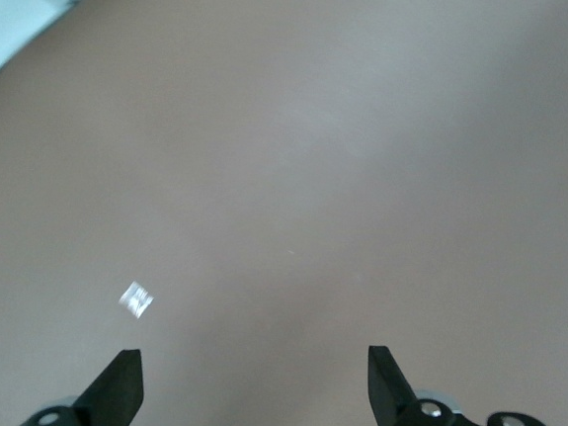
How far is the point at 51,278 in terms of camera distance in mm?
418

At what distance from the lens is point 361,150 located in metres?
0.421

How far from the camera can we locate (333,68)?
0.421 m

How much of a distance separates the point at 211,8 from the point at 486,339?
476 mm

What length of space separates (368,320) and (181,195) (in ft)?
0.813

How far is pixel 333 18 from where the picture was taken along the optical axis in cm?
42.1

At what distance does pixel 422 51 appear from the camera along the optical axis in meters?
0.422

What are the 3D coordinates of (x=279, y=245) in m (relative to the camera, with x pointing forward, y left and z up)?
(0.420, 0.005, -0.036)

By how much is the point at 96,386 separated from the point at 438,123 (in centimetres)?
41.0

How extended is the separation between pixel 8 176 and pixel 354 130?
385 millimetres

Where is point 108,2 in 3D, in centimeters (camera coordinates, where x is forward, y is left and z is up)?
(41.8, 19.5, 23.4)

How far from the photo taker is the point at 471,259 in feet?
1.386

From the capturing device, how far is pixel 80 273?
1.371ft

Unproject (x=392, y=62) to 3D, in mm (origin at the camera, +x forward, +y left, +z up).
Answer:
(422, -120, 166)

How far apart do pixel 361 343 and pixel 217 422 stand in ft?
0.590

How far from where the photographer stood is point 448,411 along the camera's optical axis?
103 mm

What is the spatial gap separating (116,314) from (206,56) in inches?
11.85

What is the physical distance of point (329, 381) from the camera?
421 millimetres
